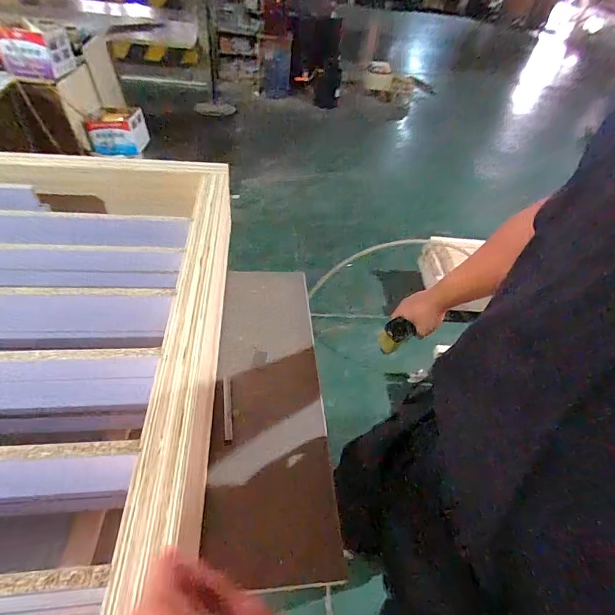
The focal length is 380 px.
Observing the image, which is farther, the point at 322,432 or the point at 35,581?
the point at 322,432

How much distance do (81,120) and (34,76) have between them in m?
0.27

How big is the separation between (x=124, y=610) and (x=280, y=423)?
13.50 inches

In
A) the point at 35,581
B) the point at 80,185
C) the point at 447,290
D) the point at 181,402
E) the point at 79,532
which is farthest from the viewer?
the point at 80,185

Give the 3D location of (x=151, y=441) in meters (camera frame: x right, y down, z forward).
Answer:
(-0.164, 0.141, 0.396)

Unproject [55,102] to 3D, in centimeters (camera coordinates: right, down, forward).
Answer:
(-136.4, -110.9, 203.8)

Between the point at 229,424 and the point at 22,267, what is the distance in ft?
1.39

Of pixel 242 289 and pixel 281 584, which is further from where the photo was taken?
pixel 242 289

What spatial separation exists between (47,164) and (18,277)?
0.31m

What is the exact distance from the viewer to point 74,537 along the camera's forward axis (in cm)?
49.3

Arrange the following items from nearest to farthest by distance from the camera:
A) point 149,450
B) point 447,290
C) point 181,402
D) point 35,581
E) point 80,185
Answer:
point 35,581 → point 149,450 → point 181,402 → point 447,290 → point 80,185

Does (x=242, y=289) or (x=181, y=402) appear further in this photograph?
(x=242, y=289)

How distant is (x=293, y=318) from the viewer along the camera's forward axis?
0.81 meters

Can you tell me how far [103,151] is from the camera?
2347 mm

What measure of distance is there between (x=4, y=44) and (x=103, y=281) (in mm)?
2035

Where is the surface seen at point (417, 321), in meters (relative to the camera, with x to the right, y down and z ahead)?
(0.215, 0.027, 0.739)

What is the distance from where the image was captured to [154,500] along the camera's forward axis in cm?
35.6

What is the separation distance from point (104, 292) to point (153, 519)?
335mm

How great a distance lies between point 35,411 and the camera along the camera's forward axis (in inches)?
20.66

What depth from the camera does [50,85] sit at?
6.654 ft

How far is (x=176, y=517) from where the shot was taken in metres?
0.35

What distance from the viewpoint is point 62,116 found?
209.0 cm

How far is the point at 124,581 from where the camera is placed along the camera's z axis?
311mm
